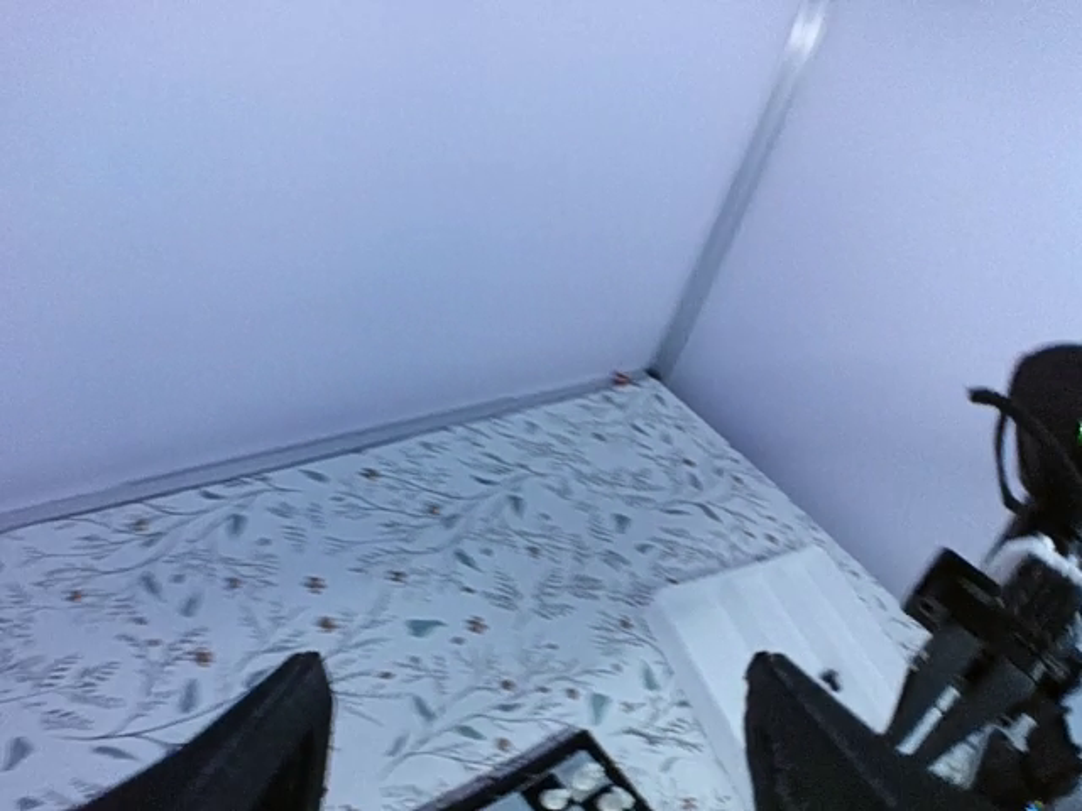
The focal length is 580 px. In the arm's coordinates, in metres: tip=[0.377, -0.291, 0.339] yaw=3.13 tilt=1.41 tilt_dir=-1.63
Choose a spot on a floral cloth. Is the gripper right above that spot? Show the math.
Floral cloth: at (467, 570)
Spot straight below the gripper: below the picture
Offset right in the picture ≈ 0.038 m
Offset up in the picture ≈ 0.279 m
Picture right, in the arm's axes = (cos(yaw), sin(yaw)) = (cos(3.13), sin(3.13)) = (-1.000, 0.012)
Picture up, in the arm's axes = (-sin(yaw), cos(yaw)) = (-0.012, -1.000)
Move = offset right * picture right + offset up * picture up = 0.038 * (-1.000, 0.012) + 0.279 * (-0.012, -1.000) = (-0.041, -0.279) m
Target = tip + move = (0.377, -0.291) + (-0.041, -0.279) = (0.336, -0.570) m
Length of the move = sqrt((-0.041)^2 + (-0.279)^2) = 0.282 m
Lined up (within 0.02 m)? 0.282 >= 0.02, so no
